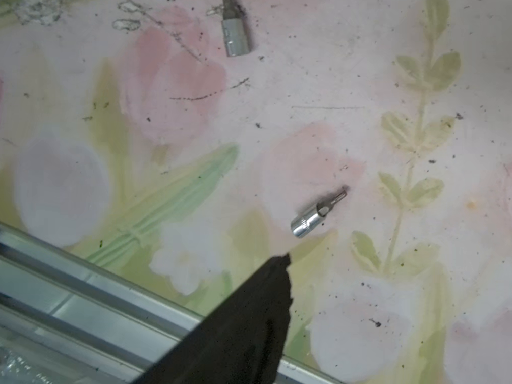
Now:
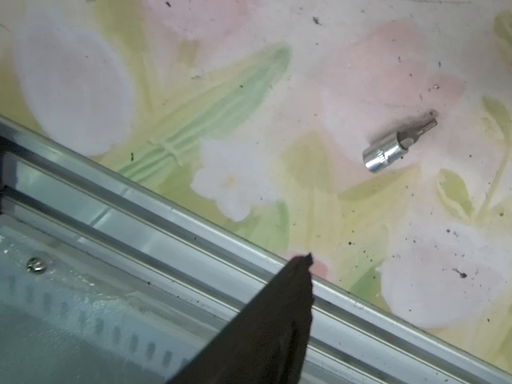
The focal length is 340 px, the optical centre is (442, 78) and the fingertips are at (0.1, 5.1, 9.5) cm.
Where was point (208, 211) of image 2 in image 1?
[162, 288]
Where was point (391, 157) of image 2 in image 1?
[312, 223]
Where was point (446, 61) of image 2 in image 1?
[351, 148]
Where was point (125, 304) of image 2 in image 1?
out of view
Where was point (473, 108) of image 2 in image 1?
[372, 181]
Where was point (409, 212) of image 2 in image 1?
[330, 271]
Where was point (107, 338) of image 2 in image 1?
out of view
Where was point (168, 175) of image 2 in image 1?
[130, 257]
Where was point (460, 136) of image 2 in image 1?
[365, 203]
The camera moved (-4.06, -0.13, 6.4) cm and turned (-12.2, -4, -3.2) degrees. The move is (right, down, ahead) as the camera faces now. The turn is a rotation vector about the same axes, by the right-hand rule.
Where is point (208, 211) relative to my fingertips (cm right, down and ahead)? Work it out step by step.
Match in image 1: (162, 288)
Lens distortion: small, but non-square pixels can throw off triangulation
Depth by eye ≈ 17.3 cm
Right of the camera ≈ -12.0 cm
Down from the camera ≈ 6.4 cm
Offset = (right, down, depth) − fingertips = (-12.0, 6.4, 17.3) − (0.1, 5.1, 9.5) = (-12.1, 1.3, 7.8) cm
Is that point where the fingertips would close? no
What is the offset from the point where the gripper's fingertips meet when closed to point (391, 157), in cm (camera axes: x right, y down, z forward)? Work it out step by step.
Match in image 1: (312, 223)
Lens distortion: small
Corrected for the turn = (312, 223) rotated by (12.2, 4, 3.2) degrees = (340, 135)
Disparity in x = 340 − 391 = -51 px
Pixels from centre = 340 − 442 = -102 px
Depth = (focal length × move right − pixels from centre × move ahead) ÷ disparity = (340 × (-4.06) − (-102) × 6.4) ÷ (-51) = (-1380.4 − (-652.8)) ÷ (-51) = -727.6 ÷ (-51) = 14.3 cm
Right of the camera ≈ -2.2 cm
Down from the camera ≈ 3.1 cm
Offset = (right, down, depth) − fingertips = (-2.2, 3.1, 14.3) − (0.1, 5.1, 9.5) = (-2.3, -2.0, 4.8) cm
Is that point where the fingertips would close? no
